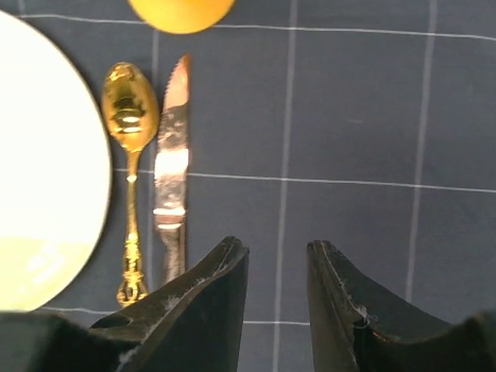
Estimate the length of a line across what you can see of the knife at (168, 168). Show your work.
Real size ~ 2.1 cm
Opposite edges: (154, 168), (186, 169)
Size in pixels = sqrt((186 - 154)**2 + (169 - 168)**2) = 32 px
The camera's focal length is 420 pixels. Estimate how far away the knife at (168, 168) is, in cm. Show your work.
Depth = focal length * real size / size in pixels = 420 * 2.1 / 32 = 27.6 cm
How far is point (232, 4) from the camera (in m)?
0.263
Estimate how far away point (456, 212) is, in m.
0.272
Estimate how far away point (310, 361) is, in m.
0.283
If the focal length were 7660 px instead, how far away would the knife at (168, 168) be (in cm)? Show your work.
Depth = focal length * real size / size in pixels = 7660 * 2.1 / 32 = 502.7 cm
